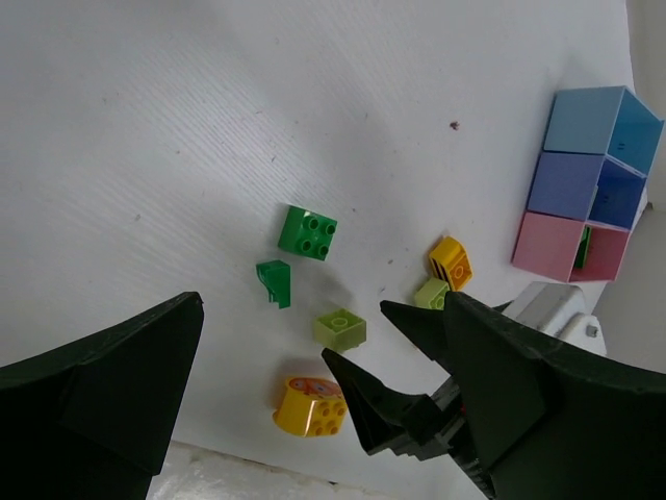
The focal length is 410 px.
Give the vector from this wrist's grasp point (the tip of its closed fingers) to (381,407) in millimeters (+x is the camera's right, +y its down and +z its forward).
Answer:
(32, 72, 87)

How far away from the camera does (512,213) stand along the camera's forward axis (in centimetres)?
49.2

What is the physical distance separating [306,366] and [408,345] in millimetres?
131

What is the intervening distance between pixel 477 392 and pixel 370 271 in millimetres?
249

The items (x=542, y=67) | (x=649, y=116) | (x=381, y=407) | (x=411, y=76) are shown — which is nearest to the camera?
(x=381, y=407)

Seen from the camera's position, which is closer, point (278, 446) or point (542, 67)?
point (278, 446)

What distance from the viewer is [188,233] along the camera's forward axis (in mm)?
253

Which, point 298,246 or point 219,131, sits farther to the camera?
point 298,246

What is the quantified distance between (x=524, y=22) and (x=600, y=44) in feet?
0.64

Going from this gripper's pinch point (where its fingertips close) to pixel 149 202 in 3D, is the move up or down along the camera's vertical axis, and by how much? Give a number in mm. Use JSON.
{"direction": "up", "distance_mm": 47}

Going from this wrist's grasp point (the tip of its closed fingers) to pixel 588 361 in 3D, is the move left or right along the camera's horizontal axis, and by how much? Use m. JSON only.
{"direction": "right", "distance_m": 0.056}

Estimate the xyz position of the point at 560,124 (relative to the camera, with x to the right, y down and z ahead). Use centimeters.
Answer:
(26.5, -15.5, 47.7)

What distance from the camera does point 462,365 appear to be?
5.10 inches

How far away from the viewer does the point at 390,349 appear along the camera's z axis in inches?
16.19

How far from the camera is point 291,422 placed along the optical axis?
1.009ft

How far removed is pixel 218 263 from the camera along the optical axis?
0.885 feet

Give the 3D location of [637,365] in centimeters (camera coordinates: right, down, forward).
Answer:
(57.2, 20.7, 76.4)

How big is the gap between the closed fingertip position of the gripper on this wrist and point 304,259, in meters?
0.17

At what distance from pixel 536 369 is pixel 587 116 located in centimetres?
48.1

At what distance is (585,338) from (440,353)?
138 mm

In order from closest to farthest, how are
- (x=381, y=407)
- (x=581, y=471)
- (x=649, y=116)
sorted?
1. (x=581, y=471)
2. (x=381, y=407)
3. (x=649, y=116)

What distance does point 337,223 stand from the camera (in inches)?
12.81

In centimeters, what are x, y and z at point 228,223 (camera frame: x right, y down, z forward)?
(-7.1, -2.1, 26.8)

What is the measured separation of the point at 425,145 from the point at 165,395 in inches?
12.23

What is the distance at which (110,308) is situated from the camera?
0.23 meters

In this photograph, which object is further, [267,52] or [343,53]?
[343,53]

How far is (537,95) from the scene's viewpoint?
1.509 ft
